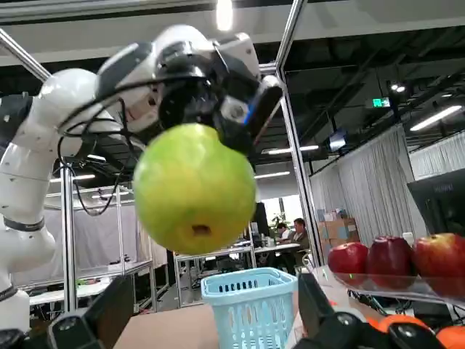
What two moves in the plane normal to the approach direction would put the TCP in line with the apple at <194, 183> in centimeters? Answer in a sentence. In its own frame, the gripper should go toward the apple at <194, 183> by 2.0 cm left and 4.3 cm up.
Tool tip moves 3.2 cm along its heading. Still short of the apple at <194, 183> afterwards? Yes
